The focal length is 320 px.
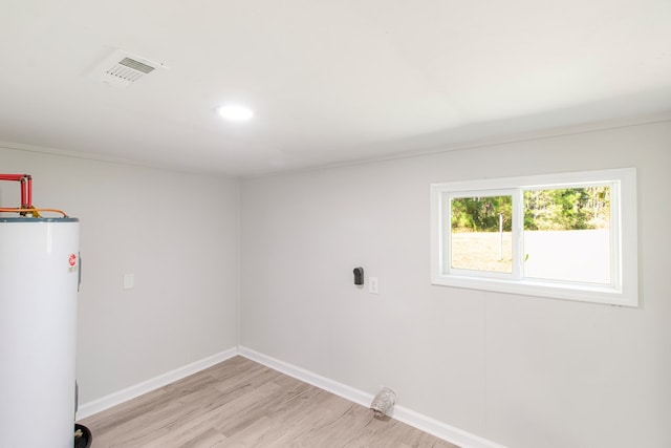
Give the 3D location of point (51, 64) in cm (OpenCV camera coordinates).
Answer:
(-99, -56, 112)

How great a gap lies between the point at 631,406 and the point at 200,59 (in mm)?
2681

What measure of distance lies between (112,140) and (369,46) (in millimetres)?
1962

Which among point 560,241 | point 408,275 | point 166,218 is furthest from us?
point 166,218

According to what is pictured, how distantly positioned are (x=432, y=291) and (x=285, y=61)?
6.31 feet

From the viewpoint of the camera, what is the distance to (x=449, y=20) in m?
0.89

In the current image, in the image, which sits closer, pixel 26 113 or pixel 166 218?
pixel 26 113

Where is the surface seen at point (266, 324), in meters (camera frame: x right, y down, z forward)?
(-0.77, 1.12, 3.57)

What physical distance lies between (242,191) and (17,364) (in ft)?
8.32

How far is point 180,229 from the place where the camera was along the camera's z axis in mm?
3279

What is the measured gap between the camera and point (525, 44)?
1.01 m

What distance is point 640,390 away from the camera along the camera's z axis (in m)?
1.73

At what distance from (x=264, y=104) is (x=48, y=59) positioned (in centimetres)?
77

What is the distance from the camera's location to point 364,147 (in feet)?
7.71

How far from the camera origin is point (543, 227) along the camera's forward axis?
2117 millimetres

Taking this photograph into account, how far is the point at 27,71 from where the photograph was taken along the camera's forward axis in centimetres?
117

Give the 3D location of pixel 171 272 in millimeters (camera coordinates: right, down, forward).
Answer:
(-1642, 483, 3201)

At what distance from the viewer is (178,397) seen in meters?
2.87

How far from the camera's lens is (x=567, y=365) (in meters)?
1.91

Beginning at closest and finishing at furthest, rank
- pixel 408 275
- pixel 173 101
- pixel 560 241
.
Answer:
pixel 173 101, pixel 560 241, pixel 408 275

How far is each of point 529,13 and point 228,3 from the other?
0.80 m

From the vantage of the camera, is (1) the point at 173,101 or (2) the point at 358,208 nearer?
(1) the point at 173,101

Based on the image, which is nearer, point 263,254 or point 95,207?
point 95,207
